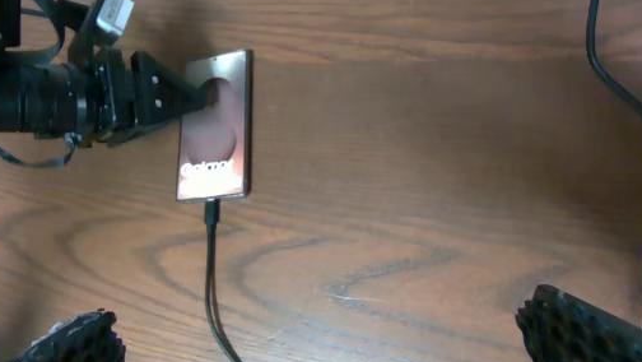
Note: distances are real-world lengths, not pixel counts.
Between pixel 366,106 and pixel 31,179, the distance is 39.6 centimeters.
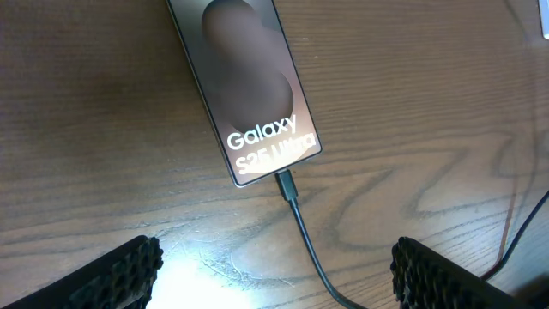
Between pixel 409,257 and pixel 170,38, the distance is 19.6 centimeters.
